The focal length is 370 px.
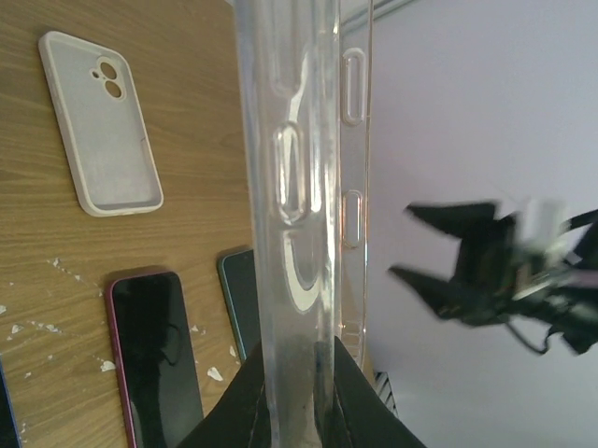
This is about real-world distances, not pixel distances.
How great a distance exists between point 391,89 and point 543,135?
28.2cm

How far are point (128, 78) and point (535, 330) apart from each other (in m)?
0.730

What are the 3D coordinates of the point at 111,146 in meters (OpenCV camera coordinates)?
(-0.161, -0.071, 0.316)

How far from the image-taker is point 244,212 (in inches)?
18.53

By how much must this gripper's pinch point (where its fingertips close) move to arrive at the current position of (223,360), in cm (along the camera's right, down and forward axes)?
(-7.7, 10.3, 28.3)

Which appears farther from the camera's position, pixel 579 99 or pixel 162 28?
pixel 579 99

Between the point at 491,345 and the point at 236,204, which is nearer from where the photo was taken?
the point at 236,204

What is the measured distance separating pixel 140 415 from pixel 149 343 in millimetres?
53

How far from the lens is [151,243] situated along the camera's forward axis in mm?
334

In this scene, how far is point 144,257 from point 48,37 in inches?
7.39

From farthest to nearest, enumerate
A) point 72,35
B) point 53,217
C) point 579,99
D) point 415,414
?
point 415,414 → point 579,99 → point 72,35 → point 53,217

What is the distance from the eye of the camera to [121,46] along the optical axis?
0.356 meters

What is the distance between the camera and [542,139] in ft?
2.031

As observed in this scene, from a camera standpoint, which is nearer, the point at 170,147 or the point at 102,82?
the point at 102,82

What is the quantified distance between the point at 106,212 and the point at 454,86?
0.636 m

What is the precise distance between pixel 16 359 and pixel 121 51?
0.285 metres

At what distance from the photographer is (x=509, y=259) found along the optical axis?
30.0 centimetres

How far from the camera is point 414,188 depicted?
2.354 feet

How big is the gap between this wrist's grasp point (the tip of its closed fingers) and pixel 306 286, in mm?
28

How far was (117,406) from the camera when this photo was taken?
0.271 m

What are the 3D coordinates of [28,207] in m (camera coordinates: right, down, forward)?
(-0.185, -0.014, 0.250)

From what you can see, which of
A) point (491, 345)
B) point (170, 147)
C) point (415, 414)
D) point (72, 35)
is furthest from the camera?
point (415, 414)

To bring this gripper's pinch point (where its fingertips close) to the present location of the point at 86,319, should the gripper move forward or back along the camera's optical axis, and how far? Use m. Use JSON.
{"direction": "forward", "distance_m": 0.172}

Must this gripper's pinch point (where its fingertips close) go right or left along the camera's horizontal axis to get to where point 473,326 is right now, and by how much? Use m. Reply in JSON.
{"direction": "right", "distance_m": 0.160}

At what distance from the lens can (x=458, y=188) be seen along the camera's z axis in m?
0.683

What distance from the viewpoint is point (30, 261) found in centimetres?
24.3

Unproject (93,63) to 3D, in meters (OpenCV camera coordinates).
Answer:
(-0.179, -0.145, 0.319)
